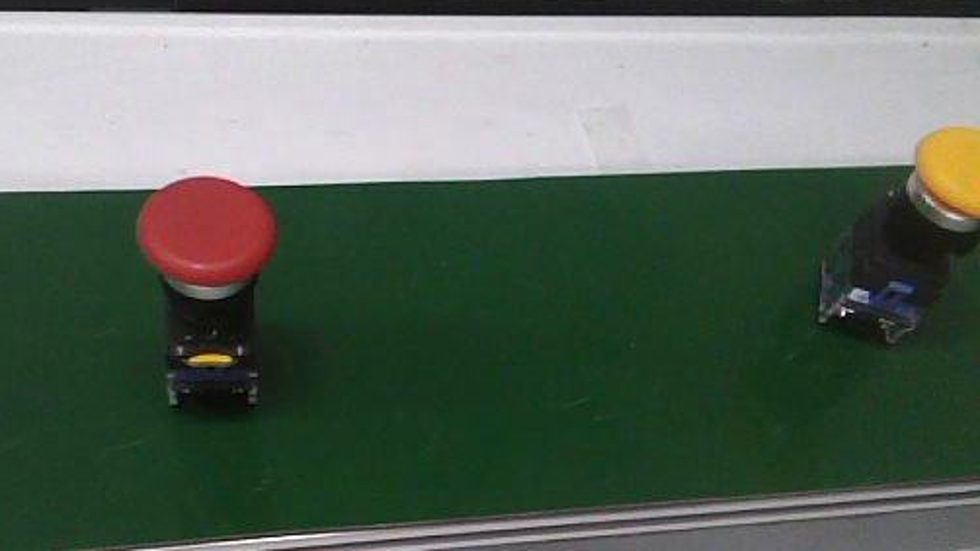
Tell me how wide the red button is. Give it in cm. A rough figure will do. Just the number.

4

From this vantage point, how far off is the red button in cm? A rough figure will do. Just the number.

27

